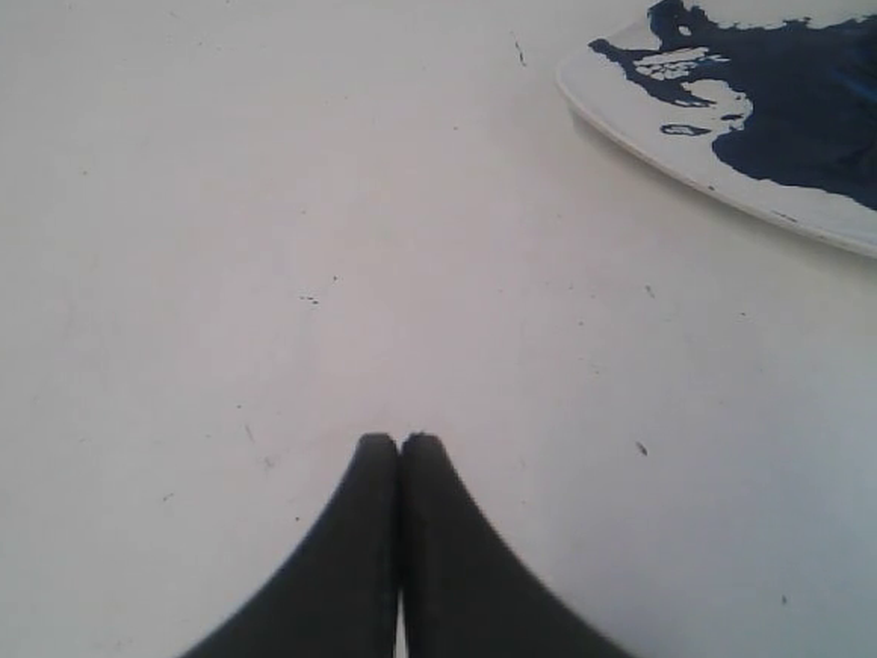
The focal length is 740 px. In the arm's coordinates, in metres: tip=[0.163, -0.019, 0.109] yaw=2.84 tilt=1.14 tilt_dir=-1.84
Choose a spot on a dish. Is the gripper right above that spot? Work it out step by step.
Dish: at (817, 224)
Going straight down, the gripper lands: below the image
Gap right in the image ~ 0.163 m
Gap up in the image ~ 0.167 m
Image right, in the arm's axes = (cos(yaw), sin(yaw)) = (cos(2.84), sin(2.84)) = (-0.955, 0.297)
Image up, in the arm's axes = (-sin(yaw), cos(yaw)) = (-0.297, -0.955)
Move = gap right * image right + gap up * image up = 0.163 * (-0.955, 0.297) + 0.167 * (-0.297, -0.955) = (-0.205, -0.111) m
New position = tip + move = (0.163, -0.019) + (-0.205, -0.111) = (-0.042, -0.130) m
Length of the move = sqrt((-0.205)**2 + (-0.111)**2) = 0.233 m
Lined up (within 0.02 m)? 0.233 >= 0.02, so no
